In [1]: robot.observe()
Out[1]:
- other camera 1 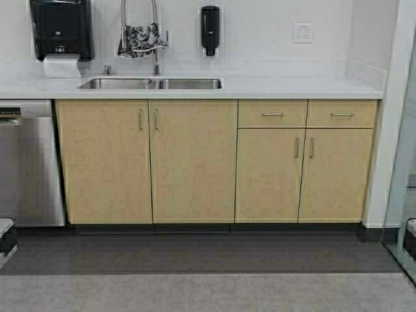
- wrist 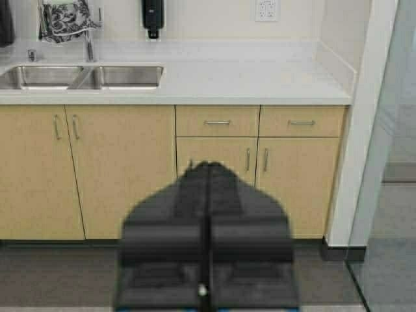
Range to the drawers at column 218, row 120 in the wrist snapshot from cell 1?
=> Maybe 162 cm.
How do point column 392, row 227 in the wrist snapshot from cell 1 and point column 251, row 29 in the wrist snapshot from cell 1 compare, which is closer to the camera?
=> Point column 392, row 227 in the wrist snapshot from cell 1 is nearer.
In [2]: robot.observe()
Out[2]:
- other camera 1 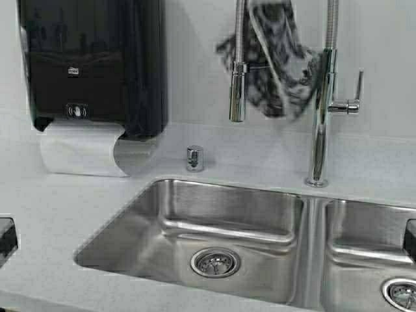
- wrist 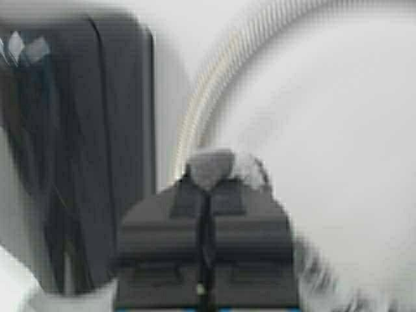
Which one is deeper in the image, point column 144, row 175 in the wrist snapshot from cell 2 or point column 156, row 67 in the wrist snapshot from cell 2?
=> I'd go with point column 144, row 175 in the wrist snapshot from cell 2.
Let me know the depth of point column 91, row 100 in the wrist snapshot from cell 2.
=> Maybe 39 cm.
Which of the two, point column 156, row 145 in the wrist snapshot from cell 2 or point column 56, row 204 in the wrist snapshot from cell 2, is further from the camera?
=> Point column 156, row 145 in the wrist snapshot from cell 2 is deeper.
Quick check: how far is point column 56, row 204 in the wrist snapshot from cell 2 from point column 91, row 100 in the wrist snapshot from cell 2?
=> 11 cm or so.
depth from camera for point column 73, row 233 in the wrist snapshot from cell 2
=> 43 cm, roughly.
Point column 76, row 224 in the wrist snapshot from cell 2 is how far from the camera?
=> About 43 cm from the camera.
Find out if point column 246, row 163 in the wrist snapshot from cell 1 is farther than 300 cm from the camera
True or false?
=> false
